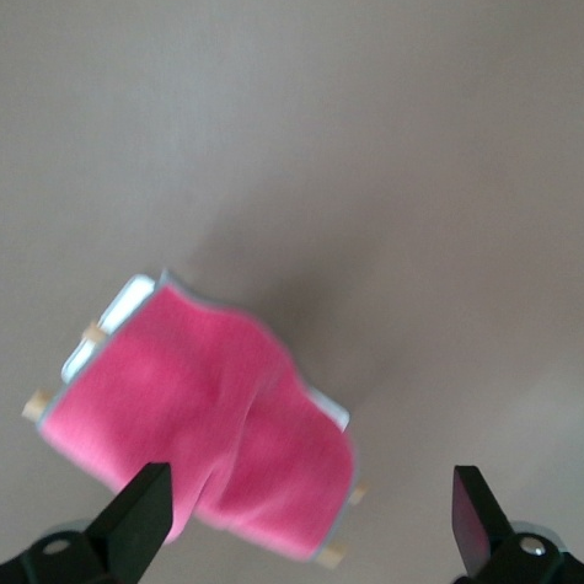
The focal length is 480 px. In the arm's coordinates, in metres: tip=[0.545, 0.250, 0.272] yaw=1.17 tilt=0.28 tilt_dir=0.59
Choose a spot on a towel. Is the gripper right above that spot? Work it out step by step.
Towel: pixel (193, 426)
Going straight down, the gripper lands at: (261, 297)
Gap right in the picture ≈ -0.054 m
Gap up in the picture ≈ -0.049 m
Picture right, in the arm's axes = (cos(yaw), sin(yaw)) = (cos(1.17), sin(1.17)) = (0.390, 0.921)
Picture up, in the arm's axes = (-sin(yaw), cos(yaw)) = (-0.921, 0.390)
Move = gap right × picture right + gap up × picture up = -0.054 × (0.390, 0.921) + (-0.049) × (-0.921, 0.390) = (0.024, -0.069) m
Target = tip + move = (0.545, 0.250) + (0.024, -0.069) = (0.569, 0.181) m
Length of the move = √(0.024² + (-0.069)²) = 0.073 m
Lined up (within 0.02 m)? 0.073 ≥ 0.02, so no
